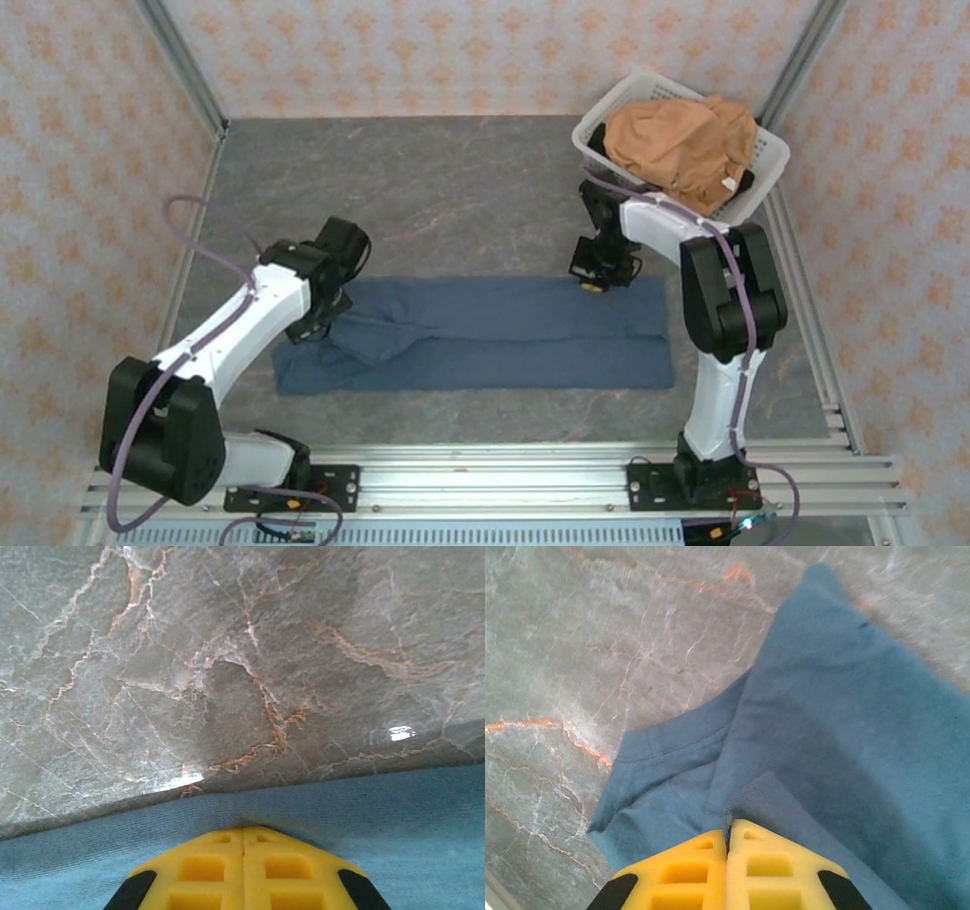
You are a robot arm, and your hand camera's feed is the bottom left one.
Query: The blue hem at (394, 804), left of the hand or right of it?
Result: Right
